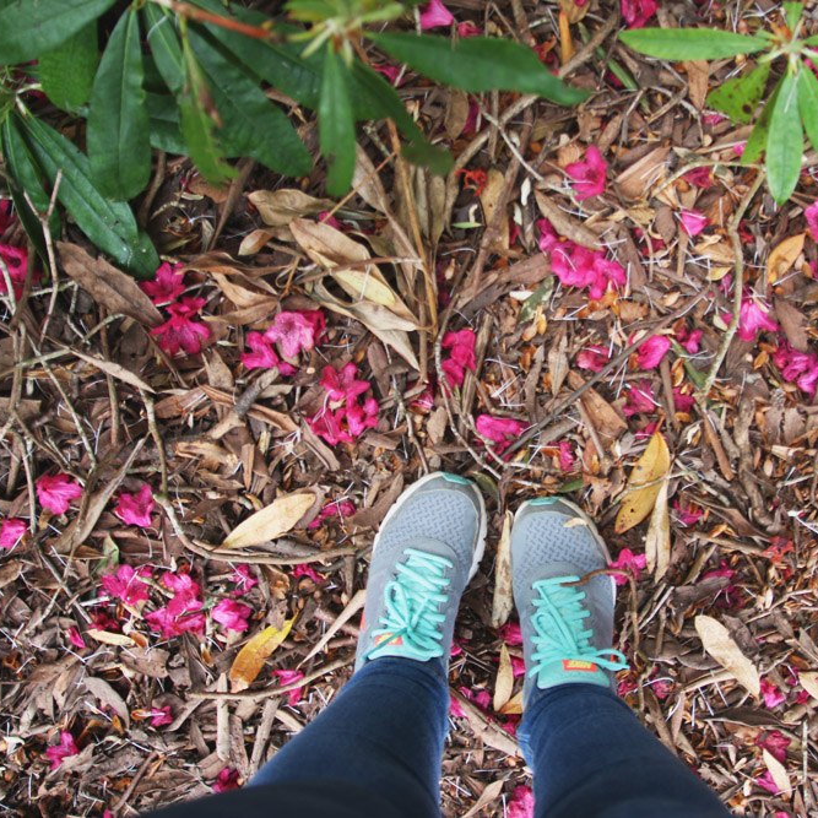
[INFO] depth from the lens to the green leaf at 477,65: 20 inches.
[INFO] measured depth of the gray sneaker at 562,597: 32 inches.
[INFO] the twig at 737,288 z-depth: 31 inches.
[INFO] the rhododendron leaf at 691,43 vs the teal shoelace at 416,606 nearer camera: The rhododendron leaf.
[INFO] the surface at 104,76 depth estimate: 25 inches.
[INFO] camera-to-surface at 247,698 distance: 32 inches.
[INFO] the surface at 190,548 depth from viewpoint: 32 inches.
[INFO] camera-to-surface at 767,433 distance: 33 inches.
